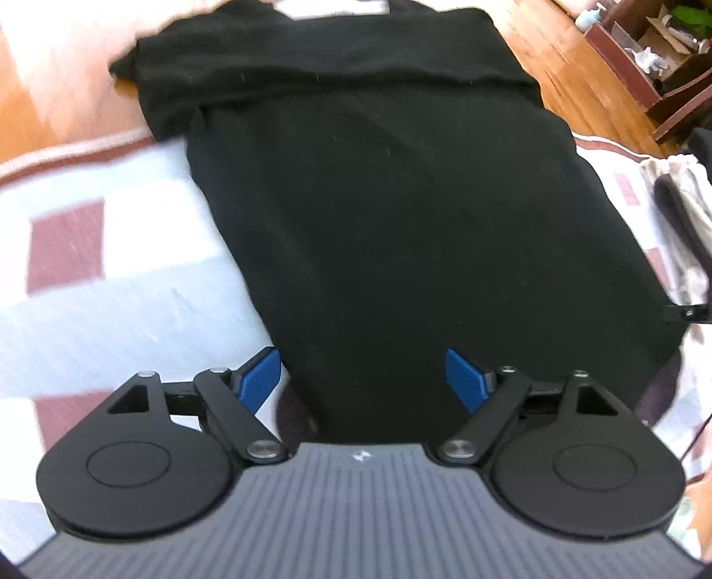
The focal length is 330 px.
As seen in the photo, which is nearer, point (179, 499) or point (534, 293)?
point (179, 499)

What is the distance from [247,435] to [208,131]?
0.224 meters

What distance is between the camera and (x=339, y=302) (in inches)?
7.78

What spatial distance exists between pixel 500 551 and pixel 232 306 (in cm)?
18.8

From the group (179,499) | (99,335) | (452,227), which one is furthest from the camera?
(452,227)

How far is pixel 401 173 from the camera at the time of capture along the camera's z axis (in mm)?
226

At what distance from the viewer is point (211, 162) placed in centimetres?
20.4

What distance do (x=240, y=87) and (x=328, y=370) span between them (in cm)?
21.9

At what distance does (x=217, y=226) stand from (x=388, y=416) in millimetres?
161

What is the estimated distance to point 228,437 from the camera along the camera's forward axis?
67 millimetres

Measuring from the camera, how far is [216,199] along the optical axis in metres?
0.201

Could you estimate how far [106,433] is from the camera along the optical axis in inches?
2.18

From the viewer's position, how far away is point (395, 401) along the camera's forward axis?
194 mm

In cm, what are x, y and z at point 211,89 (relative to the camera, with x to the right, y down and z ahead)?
(-11.9, -15.8, 20.3)

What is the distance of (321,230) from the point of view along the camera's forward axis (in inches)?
8.18

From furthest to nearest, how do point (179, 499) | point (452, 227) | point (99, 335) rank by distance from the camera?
point (452, 227)
point (99, 335)
point (179, 499)

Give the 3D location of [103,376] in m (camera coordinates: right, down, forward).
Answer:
(-0.164, 0.052, 0.157)

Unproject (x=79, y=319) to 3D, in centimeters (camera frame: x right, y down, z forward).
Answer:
(-19.1, 1.7, 16.2)

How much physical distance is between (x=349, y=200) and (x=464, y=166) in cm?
10.0

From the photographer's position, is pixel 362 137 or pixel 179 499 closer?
pixel 179 499

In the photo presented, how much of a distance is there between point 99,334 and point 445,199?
0.256 meters

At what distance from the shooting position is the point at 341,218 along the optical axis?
21.2 centimetres
